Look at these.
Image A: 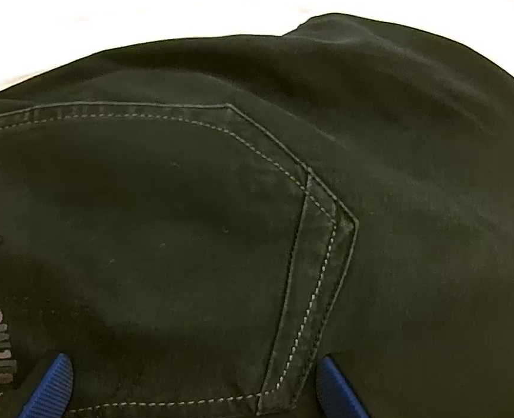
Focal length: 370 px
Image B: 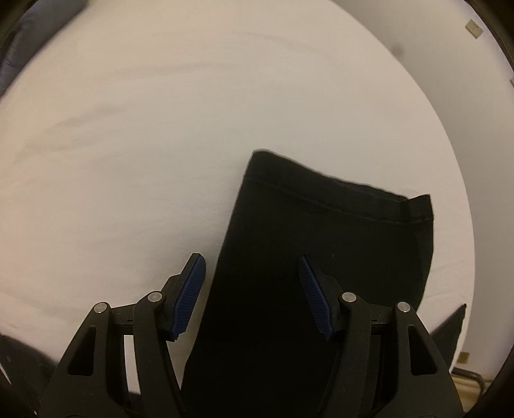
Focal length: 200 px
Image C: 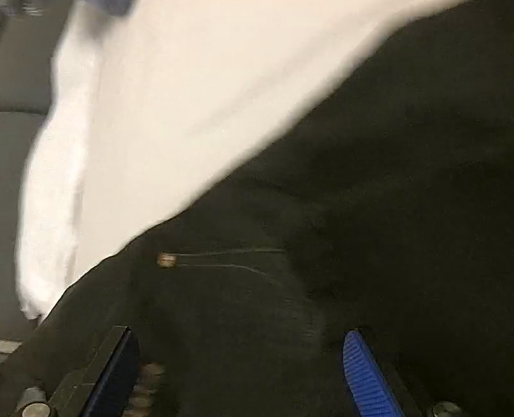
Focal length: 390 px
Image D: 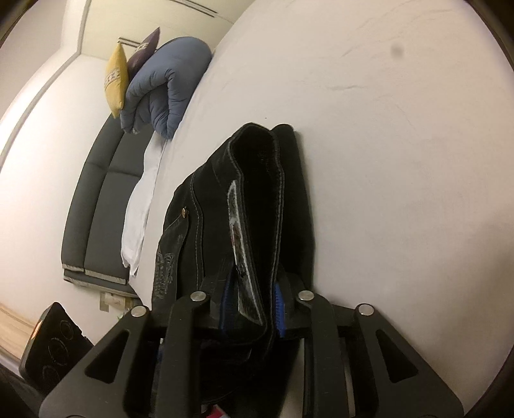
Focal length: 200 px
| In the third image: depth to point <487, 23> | 12.7 cm |
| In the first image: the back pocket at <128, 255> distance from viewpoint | 13.1 cm |
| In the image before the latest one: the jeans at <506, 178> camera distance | 11.6 cm |
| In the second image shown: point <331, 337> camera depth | 6.4 cm |
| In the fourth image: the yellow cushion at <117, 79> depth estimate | 73.0 cm |
